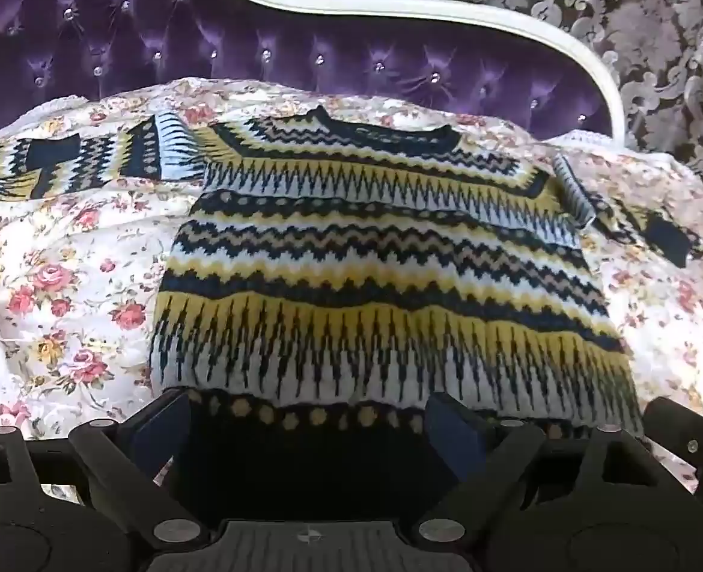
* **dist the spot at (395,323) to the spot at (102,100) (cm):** 54.1
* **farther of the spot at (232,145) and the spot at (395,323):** spot at (232,145)
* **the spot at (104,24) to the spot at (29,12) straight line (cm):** 13.9
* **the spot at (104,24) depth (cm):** 56.9
